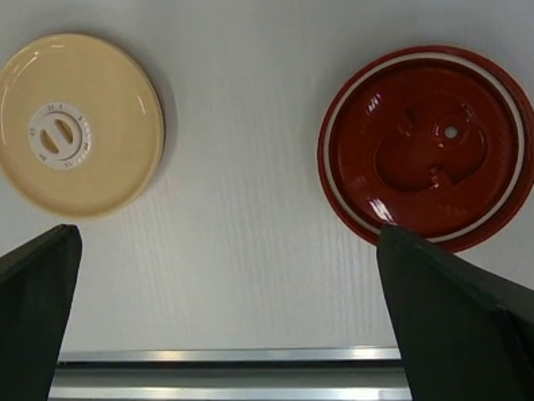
Q1. How far does the hand need to go straight ahead to be even with the red round lid?
A1. 12 cm

Q2. Should you shift left or right to be lined up with the red round lid?
A2. Right

